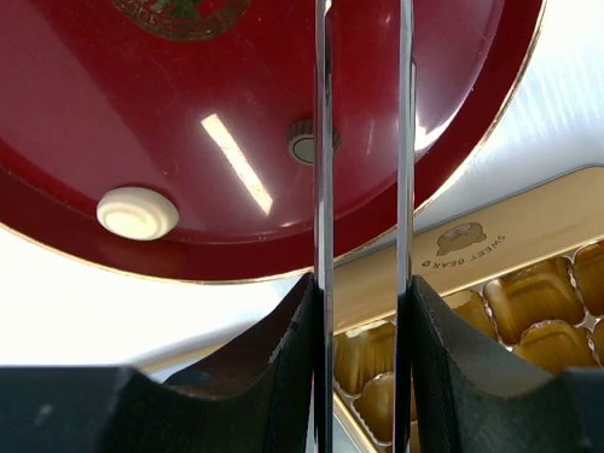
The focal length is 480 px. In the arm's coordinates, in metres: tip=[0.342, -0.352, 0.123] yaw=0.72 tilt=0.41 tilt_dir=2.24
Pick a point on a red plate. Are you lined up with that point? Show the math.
Red plate: pixel (112, 61)
Where the gripper would land: (359, 171)
Gap right in the image ~ -0.111 m
Gap up in the image ~ 0.054 m
Image right, in the arm's axes = (cos(yaw), sin(yaw)) = (cos(0.72), sin(0.72)) = (0.752, 0.659)
Image up, in the arm's axes = (-sin(yaw), cos(yaw)) = (-0.659, 0.752)
Move = gap right * image right + gap up * image up = -0.111 * (0.752, 0.659) + 0.054 * (-0.659, 0.752) = (-0.119, -0.033) m
Target = tip + move = (0.342, -0.352) + (-0.119, -0.033) = (0.223, -0.385) m
Length of the move = sqrt((-0.119)**2 + (-0.033)**2) = 0.123 m
Lined up (within 0.02 m)? 0.123 >= 0.02, so no
